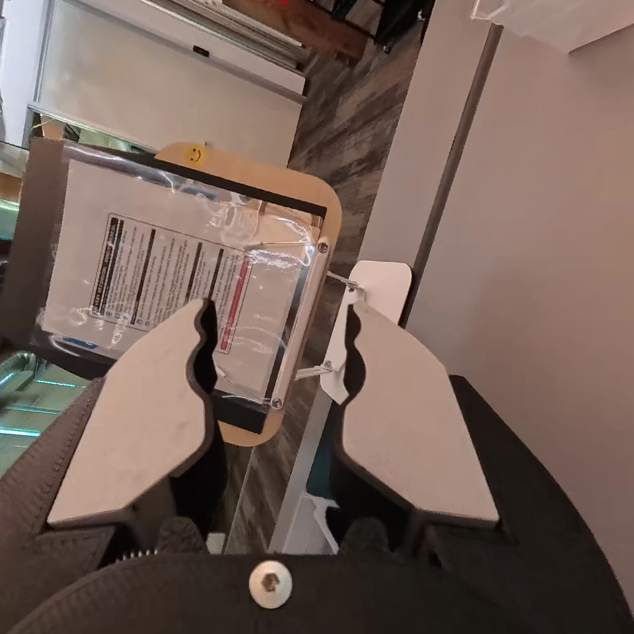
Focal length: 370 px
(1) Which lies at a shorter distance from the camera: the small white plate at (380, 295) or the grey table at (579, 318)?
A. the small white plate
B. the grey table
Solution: B
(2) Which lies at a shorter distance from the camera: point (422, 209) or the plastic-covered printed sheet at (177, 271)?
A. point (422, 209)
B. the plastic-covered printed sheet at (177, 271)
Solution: B
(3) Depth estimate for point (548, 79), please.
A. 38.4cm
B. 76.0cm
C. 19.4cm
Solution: A
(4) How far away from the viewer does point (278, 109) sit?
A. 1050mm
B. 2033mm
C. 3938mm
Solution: C
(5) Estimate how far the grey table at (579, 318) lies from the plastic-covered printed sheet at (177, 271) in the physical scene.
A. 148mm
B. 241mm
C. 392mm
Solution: C
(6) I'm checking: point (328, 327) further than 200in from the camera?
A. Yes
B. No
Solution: B
